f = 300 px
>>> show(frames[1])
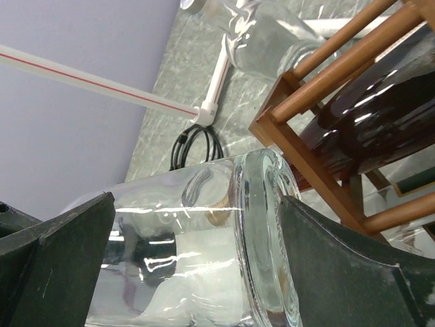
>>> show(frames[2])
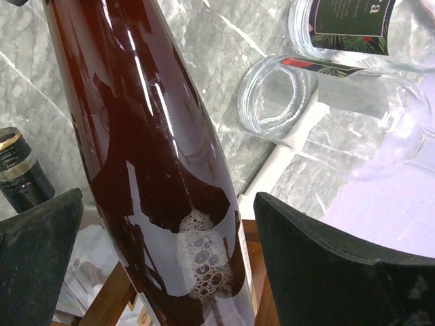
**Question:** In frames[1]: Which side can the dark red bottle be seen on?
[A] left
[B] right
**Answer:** B

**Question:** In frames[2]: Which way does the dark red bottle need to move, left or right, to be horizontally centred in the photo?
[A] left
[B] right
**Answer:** B

